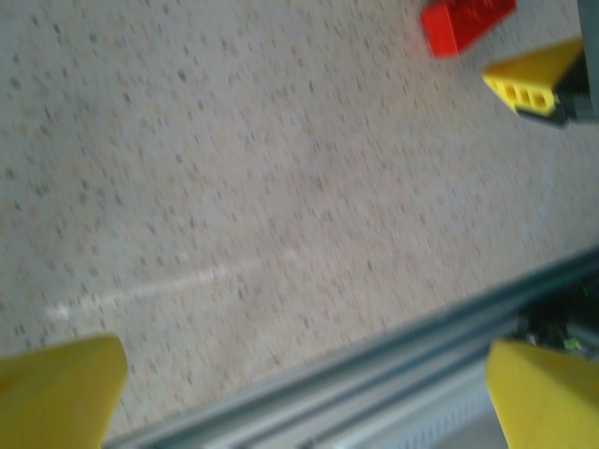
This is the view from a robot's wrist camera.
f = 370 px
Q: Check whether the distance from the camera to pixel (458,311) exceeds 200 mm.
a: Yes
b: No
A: a
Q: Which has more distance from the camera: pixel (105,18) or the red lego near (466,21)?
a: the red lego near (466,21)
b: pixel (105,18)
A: a
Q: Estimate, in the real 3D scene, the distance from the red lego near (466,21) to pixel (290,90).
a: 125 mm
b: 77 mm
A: a
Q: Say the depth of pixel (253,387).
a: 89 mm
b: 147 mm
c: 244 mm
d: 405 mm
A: c
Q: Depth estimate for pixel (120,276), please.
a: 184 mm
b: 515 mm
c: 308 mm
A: a
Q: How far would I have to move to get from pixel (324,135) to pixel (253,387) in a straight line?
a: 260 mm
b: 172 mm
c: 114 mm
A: b
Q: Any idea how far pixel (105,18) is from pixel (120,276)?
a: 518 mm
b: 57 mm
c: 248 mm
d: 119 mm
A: d
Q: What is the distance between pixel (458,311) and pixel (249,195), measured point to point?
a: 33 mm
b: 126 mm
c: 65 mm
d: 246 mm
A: d
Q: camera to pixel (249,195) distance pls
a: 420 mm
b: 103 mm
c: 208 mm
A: c
